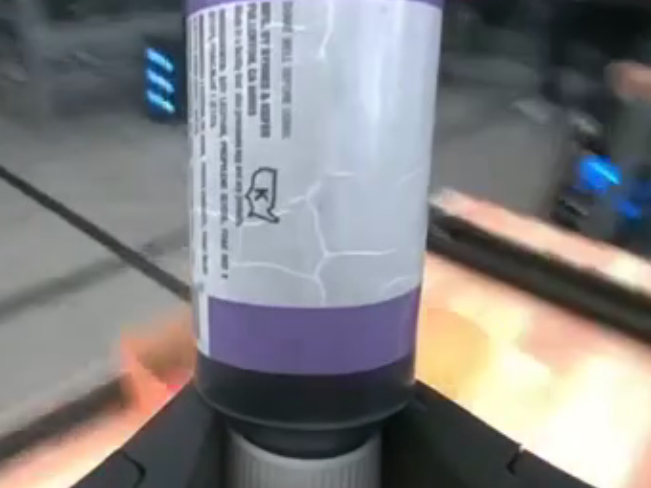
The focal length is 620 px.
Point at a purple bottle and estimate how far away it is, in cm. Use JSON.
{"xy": [313, 10], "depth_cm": 7.1}
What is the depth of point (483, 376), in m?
0.61
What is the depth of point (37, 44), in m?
3.48
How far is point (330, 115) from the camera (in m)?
0.07
